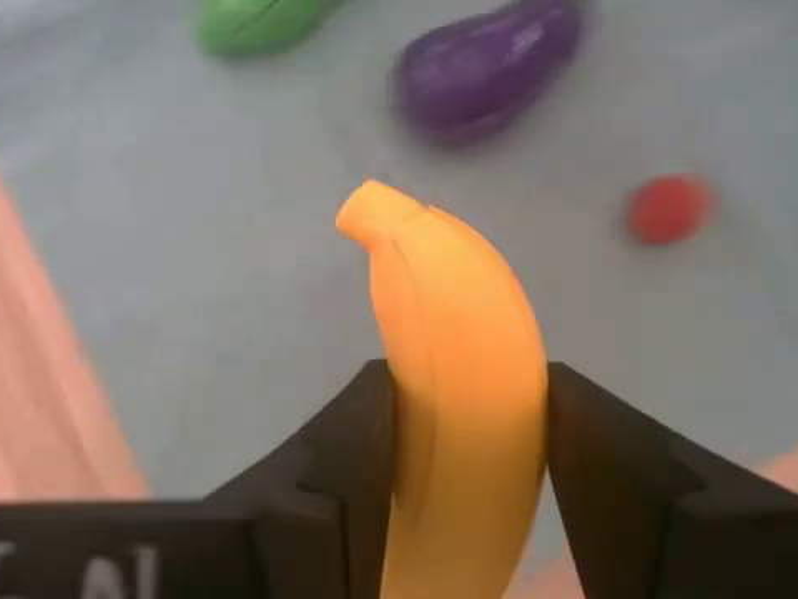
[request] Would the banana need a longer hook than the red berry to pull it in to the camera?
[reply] no
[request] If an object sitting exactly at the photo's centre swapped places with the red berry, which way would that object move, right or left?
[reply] right
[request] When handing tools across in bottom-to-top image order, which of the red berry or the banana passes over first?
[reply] the banana
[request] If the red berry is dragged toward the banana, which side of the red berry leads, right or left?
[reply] left
